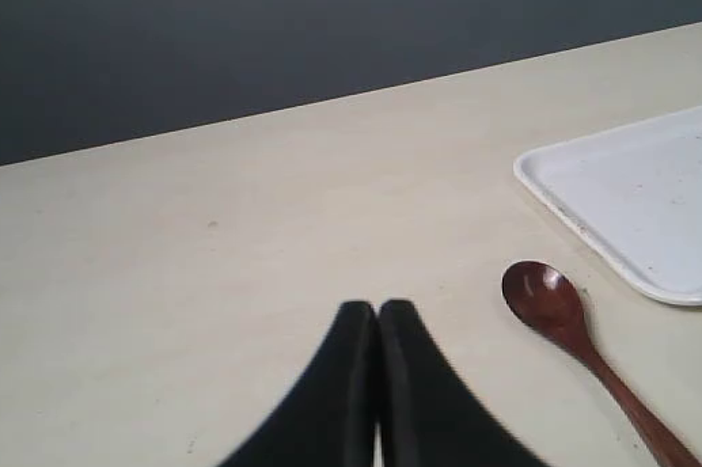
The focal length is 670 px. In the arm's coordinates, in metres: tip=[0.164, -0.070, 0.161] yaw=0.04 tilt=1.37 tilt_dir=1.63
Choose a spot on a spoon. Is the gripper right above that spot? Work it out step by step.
Spoon: at (599, 364)
Spot straight below the gripper: below the image
Error right in the image: about 0.101 m
Error up in the image: about 0.157 m
Image right, in the arm's axes = (cos(yaw), sin(yaw)) = (cos(0.04), sin(0.04)) = (0.999, 0.040)
Image up, in the arm's axes = (-sin(yaw), cos(yaw)) = (-0.040, 0.999)
Move = error right * image right + error up * image up = 0.101 * (0.999, 0.040) + 0.157 * (-0.040, 0.999) = (0.095, 0.161) m
Target = tip + move = (0.164, -0.070) + (0.095, 0.161) = (0.259, 0.091) m
Length of the move = sqrt(0.095^2 + 0.161^2) = 0.187 m
Lined up (within 0.02 m)? 0.187 >= 0.02, so no
